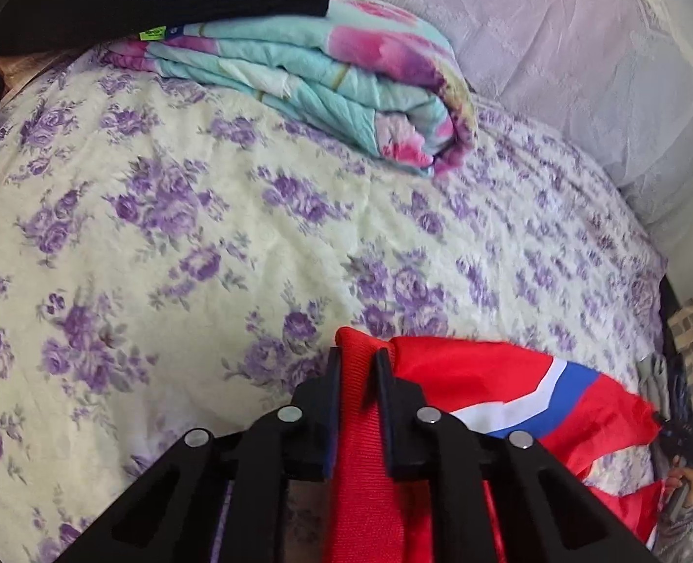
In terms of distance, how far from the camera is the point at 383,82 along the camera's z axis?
218 millimetres

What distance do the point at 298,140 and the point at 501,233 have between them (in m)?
0.241

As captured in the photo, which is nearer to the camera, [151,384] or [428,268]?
[151,384]

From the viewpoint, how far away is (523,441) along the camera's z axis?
0.202 feet

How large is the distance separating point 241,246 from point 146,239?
0.053 meters

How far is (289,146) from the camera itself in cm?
20.9

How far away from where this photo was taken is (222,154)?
0.178 m

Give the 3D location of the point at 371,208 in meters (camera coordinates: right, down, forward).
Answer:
(0.017, -0.051, 0.206)

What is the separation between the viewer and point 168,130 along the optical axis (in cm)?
16.9

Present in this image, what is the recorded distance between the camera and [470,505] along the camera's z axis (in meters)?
0.045

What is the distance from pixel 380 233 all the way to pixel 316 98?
0.140m

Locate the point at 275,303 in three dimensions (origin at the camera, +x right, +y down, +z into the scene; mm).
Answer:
(-35, 11, 144)

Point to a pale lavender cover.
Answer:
[580,60]

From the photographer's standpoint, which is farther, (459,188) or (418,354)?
(459,188)

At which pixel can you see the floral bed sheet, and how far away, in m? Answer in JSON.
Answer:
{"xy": [165, 235], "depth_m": 0.134}

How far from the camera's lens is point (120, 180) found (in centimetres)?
13.4

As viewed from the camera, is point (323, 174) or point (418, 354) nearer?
point (418, 354)

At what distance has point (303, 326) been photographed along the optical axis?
0.144 meters

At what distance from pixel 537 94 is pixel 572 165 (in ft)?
0.586
